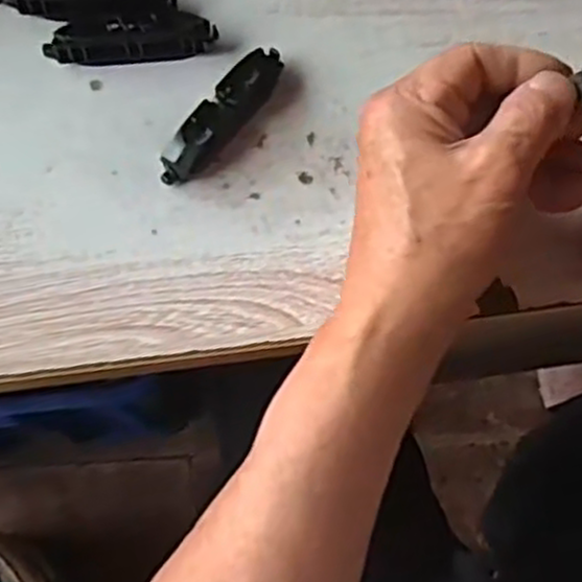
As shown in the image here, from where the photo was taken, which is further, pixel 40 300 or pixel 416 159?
pixel 40 300

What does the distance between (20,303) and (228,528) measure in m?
0.14

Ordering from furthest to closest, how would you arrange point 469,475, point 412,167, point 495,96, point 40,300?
point 469,475
point 40,300
point 495,96
point 412,167

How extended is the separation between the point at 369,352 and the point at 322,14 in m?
0.20

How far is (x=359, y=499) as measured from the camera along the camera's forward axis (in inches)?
12.23

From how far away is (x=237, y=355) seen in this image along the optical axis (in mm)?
350

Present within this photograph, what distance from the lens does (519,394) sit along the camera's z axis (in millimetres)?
1116

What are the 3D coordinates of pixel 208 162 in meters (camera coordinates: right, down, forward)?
(-0.039, -0.061, 0.368)

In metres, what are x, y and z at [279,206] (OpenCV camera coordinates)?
(-0.005, -0.040, 0.368)

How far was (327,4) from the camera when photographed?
398 mm

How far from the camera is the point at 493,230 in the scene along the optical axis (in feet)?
0.92

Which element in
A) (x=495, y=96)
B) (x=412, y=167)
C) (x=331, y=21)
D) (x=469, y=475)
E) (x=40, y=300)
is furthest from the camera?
(x=469, y=475)

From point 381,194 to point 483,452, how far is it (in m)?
0.87

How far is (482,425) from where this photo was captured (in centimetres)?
112.3

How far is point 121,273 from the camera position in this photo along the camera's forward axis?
35.6 cm

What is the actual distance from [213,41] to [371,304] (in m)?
0.17

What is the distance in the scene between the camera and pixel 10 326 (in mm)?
347

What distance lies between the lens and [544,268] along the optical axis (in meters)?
0.36

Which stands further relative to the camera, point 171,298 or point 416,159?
point 171,298

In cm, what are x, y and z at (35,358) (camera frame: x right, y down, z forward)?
(-11.1, 2.9, 34.3)

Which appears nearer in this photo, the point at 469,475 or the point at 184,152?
the point at 184,152

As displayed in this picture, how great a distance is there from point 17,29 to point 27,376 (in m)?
0.17

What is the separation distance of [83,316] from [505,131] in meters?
0.19
